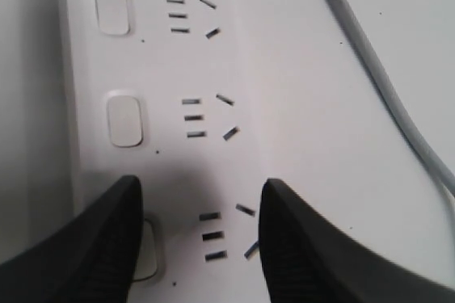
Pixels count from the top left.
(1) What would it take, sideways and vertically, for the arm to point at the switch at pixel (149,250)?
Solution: 16 millimeters left; 7 millimeters down
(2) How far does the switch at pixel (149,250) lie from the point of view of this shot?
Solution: 121 millimeters
